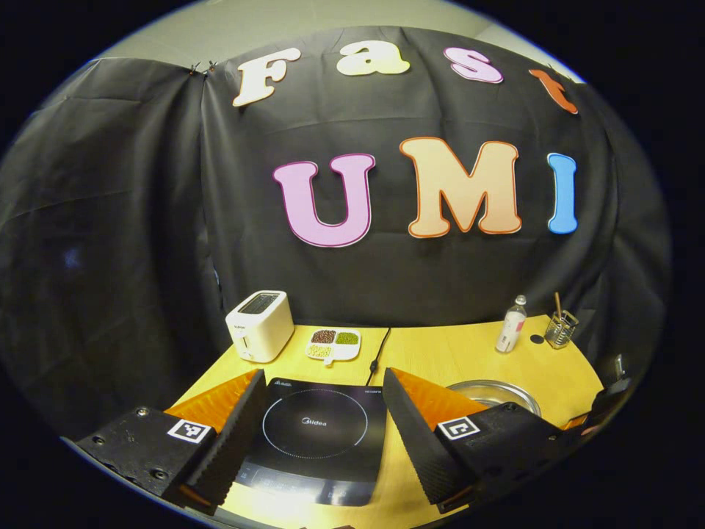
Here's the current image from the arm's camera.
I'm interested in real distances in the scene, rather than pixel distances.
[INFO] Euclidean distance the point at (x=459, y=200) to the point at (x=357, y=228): 28.7 cm
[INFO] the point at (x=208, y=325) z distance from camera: 67.5 cm
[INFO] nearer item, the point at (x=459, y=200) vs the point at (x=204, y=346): the point at (x=459, y=200)
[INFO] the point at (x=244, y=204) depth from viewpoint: 64.3 cm
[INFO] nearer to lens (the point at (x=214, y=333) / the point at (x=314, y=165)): the point at (x=314, y=165)
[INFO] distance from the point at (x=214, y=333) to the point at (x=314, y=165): 71.3 cm
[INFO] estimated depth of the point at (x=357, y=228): 61.3 cm
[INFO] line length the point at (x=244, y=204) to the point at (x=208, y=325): 48.2 cm
